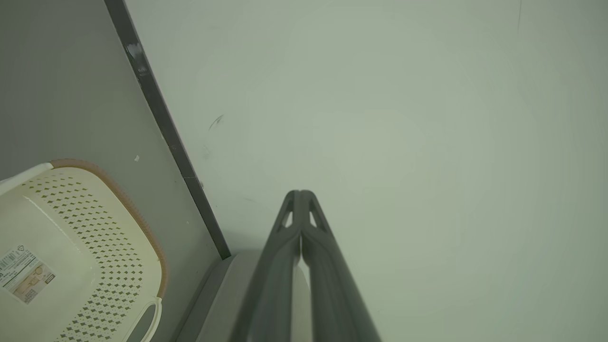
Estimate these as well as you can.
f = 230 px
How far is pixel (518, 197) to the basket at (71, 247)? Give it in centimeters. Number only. 95.4
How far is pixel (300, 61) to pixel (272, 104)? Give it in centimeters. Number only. 11.5
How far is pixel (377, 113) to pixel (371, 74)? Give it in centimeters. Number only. 8.8
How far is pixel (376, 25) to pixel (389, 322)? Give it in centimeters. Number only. 100.8
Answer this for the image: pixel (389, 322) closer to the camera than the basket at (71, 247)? no
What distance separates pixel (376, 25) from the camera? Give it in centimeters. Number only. 45.4
